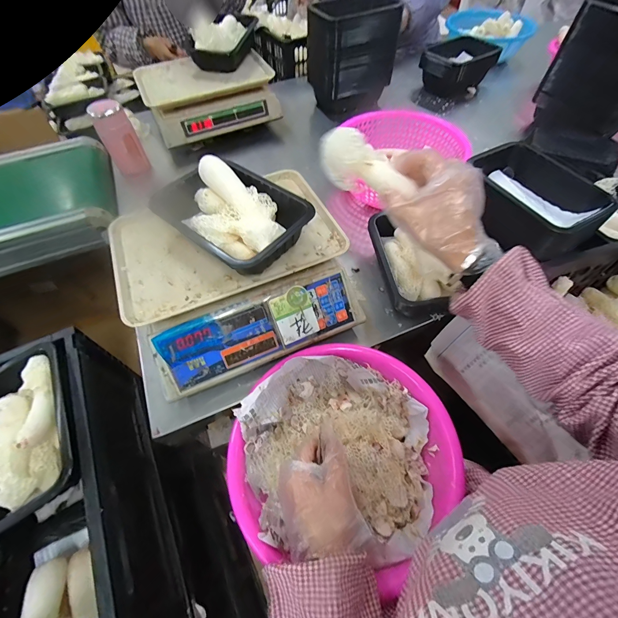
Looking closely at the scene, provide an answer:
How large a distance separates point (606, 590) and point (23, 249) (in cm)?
91.6

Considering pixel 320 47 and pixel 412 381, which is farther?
pixel 320 47

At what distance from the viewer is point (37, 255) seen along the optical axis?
2.113 feet

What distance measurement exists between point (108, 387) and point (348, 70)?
944mm

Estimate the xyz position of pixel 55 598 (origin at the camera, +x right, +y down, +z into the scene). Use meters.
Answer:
(-0.302, 0.344, 0.369)

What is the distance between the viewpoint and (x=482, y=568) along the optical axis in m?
0.219

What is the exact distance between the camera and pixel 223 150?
2.712ft

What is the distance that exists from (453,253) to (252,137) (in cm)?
76.1

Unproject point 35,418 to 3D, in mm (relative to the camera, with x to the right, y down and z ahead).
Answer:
(-343, 138, 389)

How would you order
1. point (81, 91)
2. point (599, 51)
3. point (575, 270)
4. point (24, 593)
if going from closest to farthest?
1. point (24, 593)
2. point (575, 270)
3. point (599, 51)
4. point (81, 91)

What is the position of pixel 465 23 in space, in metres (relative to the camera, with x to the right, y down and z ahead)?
(0.565, -1.034, 1.122)

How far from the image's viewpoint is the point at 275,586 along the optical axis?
29.5cm

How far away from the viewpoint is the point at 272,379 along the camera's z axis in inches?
17.38

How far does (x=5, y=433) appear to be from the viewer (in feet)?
1.242

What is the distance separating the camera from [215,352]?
44.9 cm

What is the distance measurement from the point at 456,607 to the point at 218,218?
18.61 inches

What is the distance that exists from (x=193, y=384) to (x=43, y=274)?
33.51 inches

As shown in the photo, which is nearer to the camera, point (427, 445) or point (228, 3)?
point (427, 445)

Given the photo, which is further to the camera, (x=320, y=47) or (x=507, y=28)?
(x=507, y=28)

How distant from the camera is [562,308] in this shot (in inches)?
12.72

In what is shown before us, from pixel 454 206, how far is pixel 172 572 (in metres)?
0.619

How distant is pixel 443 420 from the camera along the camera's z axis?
41.7 centimetres

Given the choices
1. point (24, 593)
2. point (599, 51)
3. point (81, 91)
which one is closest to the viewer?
point (24, 593)
